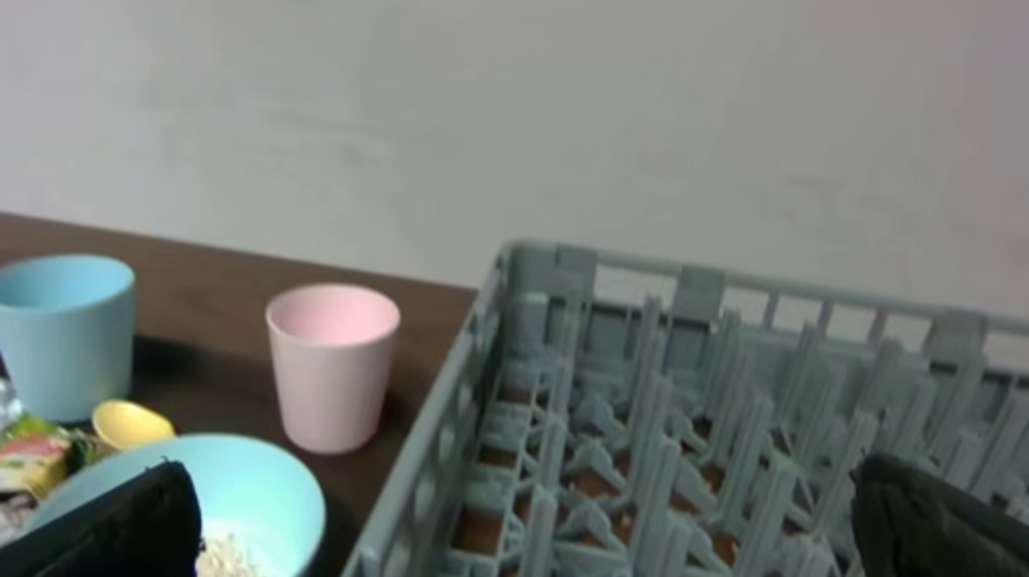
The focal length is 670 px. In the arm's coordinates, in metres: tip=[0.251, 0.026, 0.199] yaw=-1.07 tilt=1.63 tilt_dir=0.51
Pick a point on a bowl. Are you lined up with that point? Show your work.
Bowl: pixel (255, 485)
Going straight down, the gripper lands: below the picture
Gap right in the picture ~ -0.115 m
Gap up in the picture ~ 0.193 m
Picture right, in the arm's axes = (cos(yaw), sin(yaw)) = (cos(-1.07), sin(-1.07)) = (0.480, -0.877)
Picture up, in the arm's axes = (-sin(yaw), cos(yaw)) = (0.877, 0.480)
Move = gap right * picture right + gap up * picture up = -0.115 * (0.480, -0.877) + 0.193 * (0.877, 0.480) = (0.114, 0.193) m
Target = tip + move = (0.251, 0.026) + (0.114, 0.193) = (0.365, 0.219) m
Length of the move = sqrt(0.114**2 + 0.193**2) = 0.224 m
Lined up (within 0.02 m)? 0.224 >= 0.02, so no
